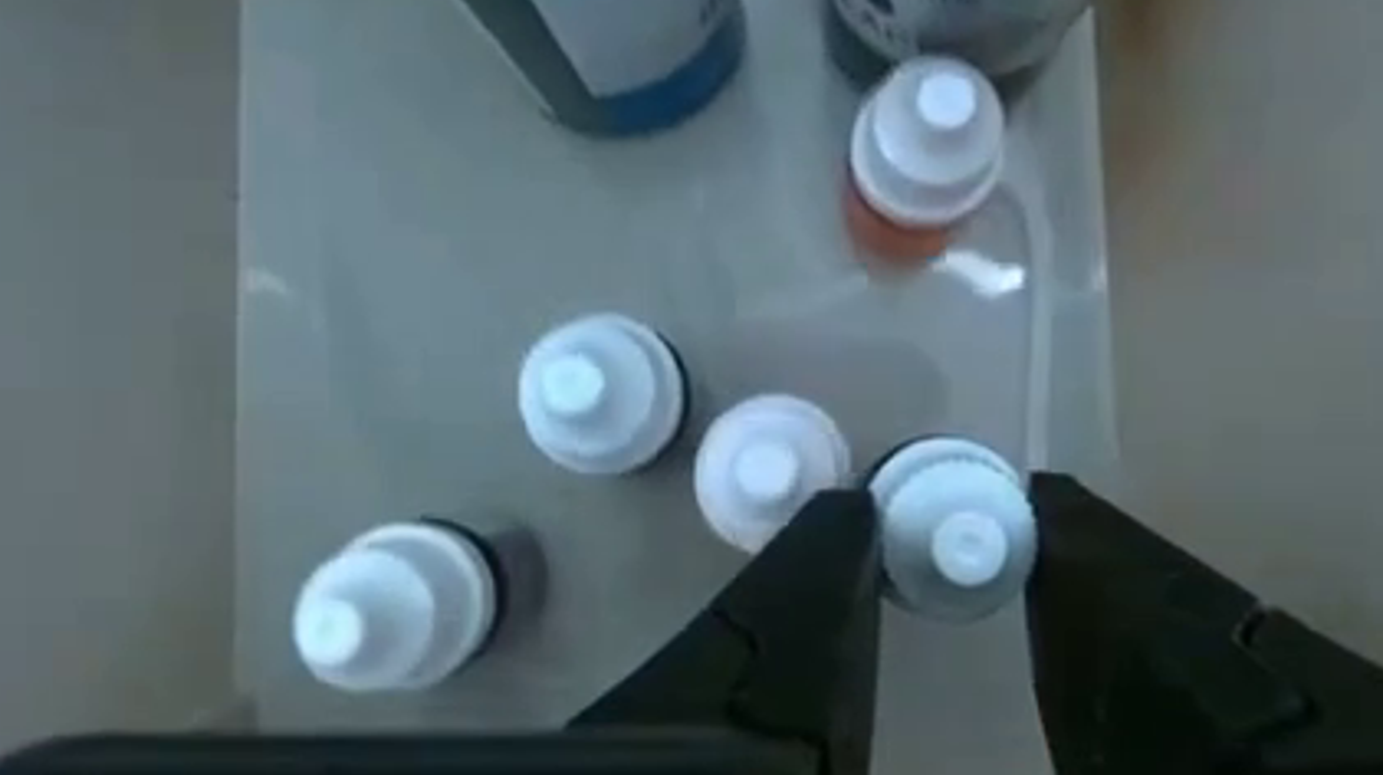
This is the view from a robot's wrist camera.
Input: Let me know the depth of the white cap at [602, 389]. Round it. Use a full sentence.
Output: The white cap at [602, 389] has a depth from the camera of 12 centimetres.
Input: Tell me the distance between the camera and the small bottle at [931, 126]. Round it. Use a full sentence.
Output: From the look of it, the small bottle at [931, 126] is 11 centimetres from the camera.
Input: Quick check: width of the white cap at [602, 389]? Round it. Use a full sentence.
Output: To fit around the white cap at [602, 389], the fingers should spread 2 centimetres.
